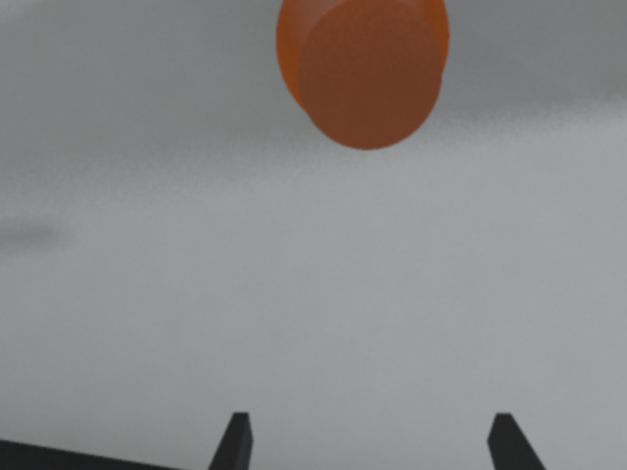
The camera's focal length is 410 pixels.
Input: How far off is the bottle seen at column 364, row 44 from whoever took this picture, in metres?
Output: 0.082 metres
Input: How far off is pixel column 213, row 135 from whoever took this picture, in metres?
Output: 0.255 metres
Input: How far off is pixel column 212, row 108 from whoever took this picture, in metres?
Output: 0.247 metres
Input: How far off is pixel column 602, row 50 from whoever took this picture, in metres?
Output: 0.214 metres
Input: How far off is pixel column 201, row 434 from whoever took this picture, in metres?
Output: 0.420 metres
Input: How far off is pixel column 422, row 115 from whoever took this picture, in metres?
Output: 0.088 metres
